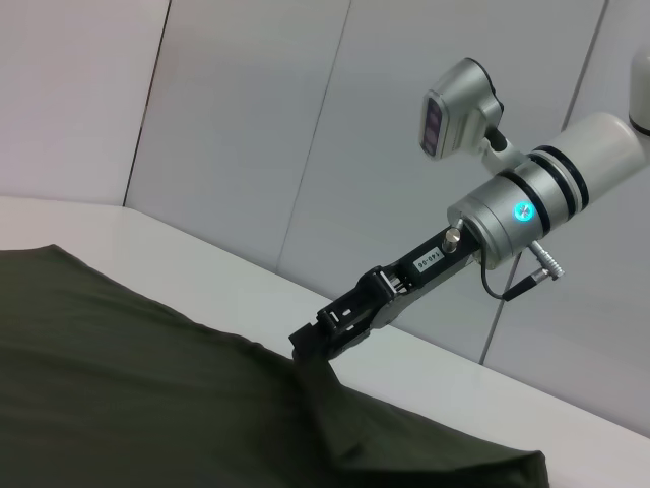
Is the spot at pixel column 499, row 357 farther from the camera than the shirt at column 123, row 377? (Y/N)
Y
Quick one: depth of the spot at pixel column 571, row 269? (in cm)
About 82.0 centimeters.
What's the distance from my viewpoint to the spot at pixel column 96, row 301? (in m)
That's 0.677 meters.
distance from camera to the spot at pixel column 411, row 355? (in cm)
I'd estimate 83.0 centimeters.
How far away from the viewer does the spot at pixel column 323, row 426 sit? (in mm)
519 millimeters or so.
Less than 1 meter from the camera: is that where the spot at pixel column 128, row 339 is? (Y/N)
Y
